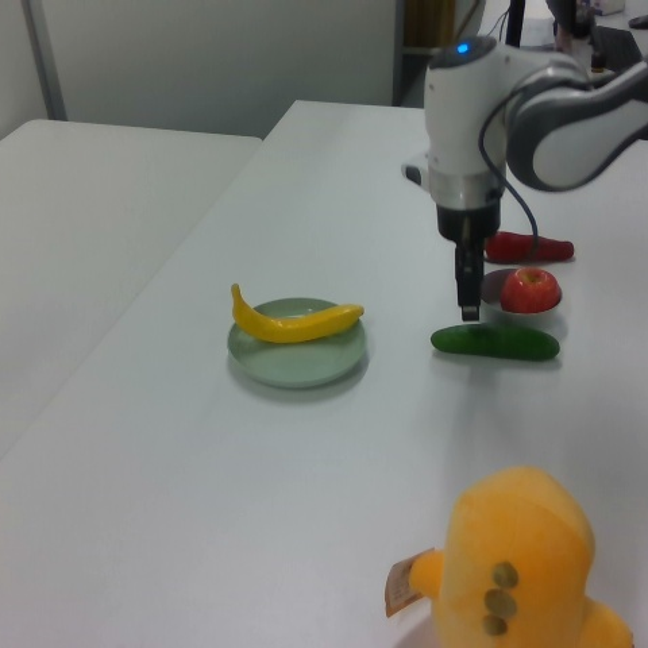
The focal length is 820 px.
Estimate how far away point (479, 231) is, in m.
0.981
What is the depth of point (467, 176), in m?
0.924
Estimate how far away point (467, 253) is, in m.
1.001
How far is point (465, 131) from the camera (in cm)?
88.9
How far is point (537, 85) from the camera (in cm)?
84.3
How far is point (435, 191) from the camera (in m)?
0.966
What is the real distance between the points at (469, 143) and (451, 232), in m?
0.128
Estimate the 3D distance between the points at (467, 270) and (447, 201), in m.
0.088
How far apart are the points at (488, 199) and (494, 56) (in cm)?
16.5
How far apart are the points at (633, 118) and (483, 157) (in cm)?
16.7
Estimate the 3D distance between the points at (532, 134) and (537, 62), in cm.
10.9
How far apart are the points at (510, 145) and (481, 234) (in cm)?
17.1
